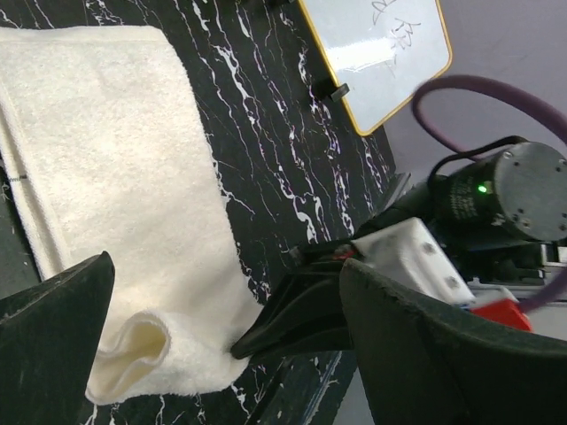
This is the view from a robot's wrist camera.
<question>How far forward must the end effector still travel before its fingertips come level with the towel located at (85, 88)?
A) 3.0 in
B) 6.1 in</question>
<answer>B) 6.1 in</answer>
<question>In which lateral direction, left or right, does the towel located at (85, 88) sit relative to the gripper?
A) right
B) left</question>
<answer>B) left</answer>
